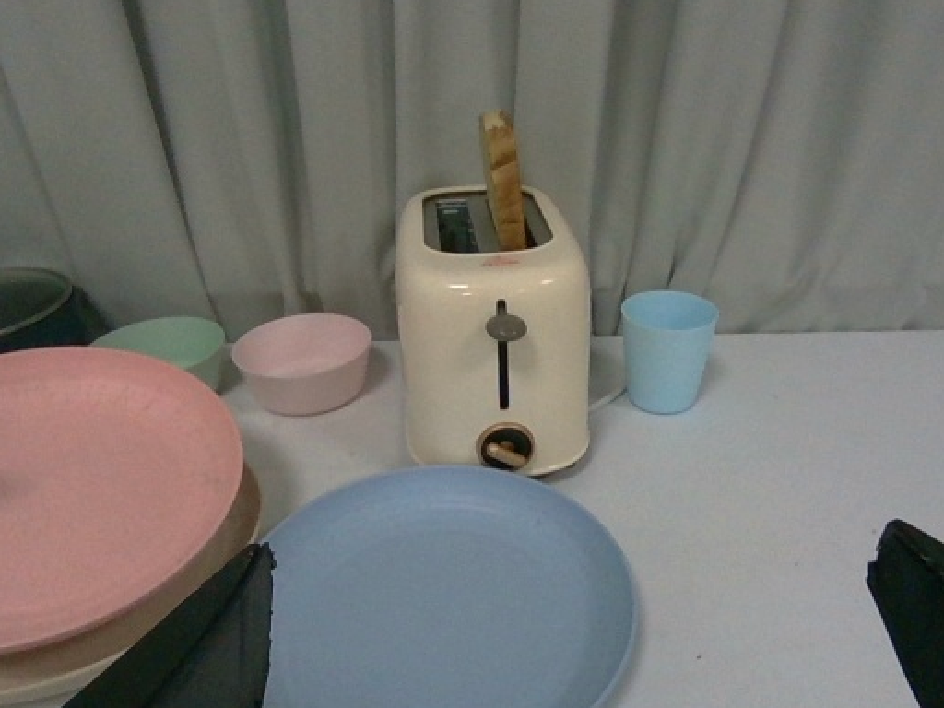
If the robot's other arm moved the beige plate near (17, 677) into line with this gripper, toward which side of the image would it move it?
Right.

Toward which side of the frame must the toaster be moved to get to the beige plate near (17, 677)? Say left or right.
Left.

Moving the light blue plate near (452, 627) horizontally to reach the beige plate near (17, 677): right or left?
Left.

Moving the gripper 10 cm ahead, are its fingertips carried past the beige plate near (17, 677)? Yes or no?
No.

